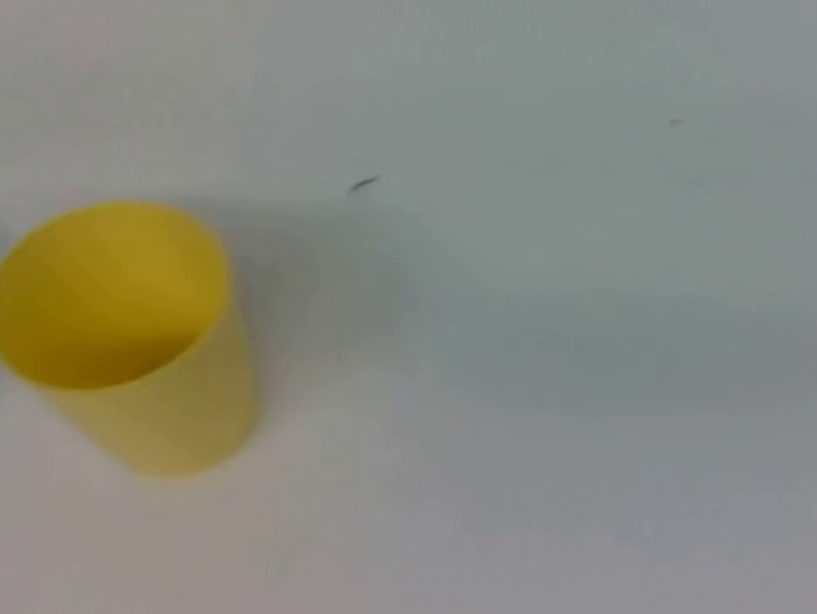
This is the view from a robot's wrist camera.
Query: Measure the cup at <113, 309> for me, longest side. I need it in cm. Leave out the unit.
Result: 10.3
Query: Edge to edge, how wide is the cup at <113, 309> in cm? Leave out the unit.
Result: 7.3
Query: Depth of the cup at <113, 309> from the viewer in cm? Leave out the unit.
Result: 39.0
